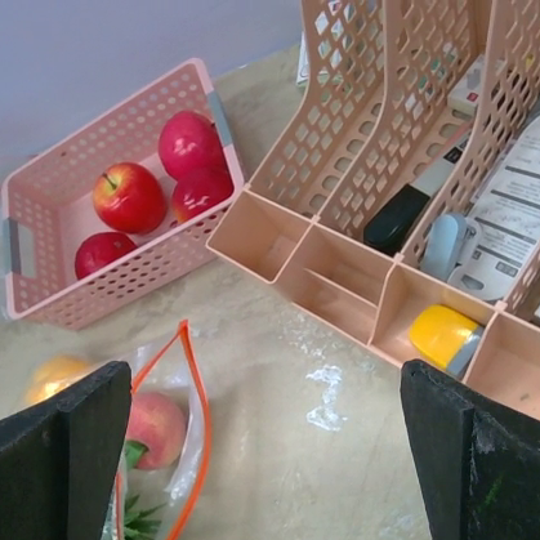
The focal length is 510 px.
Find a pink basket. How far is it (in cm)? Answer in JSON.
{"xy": [47, 196], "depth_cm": 65.9}
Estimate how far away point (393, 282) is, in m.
0.39
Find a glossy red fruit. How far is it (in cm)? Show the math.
Location: (103, 248)
Edges: (75, 263), (126, 235)
Size in the image = √((126 - 75)² + (263 - 235)²) = 58 px
Actual size ≈ 6.1 cm
Distance from the camera = focal length × actual size / size in the image = 510 × 6.1 / 58 = 53.6 cm
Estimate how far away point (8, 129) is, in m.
0.73
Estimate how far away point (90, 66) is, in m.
0.64
